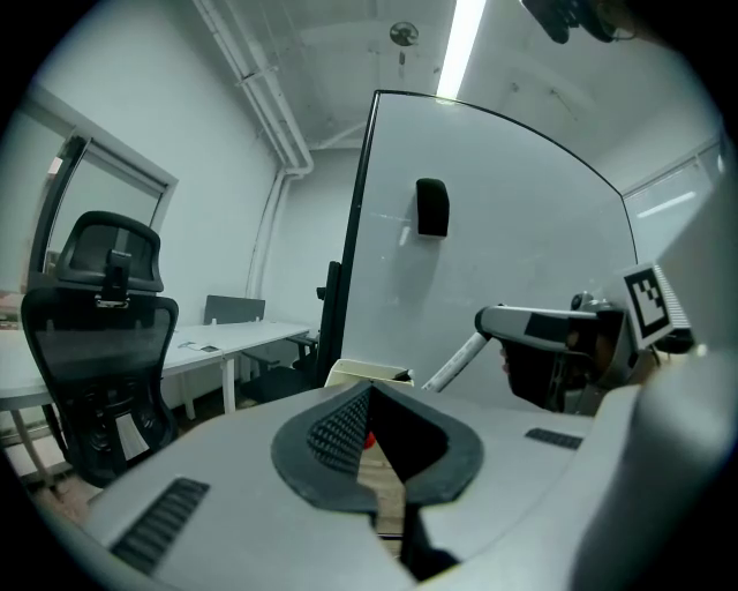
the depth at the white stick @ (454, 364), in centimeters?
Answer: ~14.7 cm
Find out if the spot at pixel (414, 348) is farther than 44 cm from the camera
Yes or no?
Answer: no
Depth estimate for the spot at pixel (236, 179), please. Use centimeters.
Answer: ~136.5 cm
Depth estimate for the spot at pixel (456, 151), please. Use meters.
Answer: ~0.308 m
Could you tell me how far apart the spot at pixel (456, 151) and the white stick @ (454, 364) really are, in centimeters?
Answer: ~44.3 cm
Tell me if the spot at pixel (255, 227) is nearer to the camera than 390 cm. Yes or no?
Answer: yes
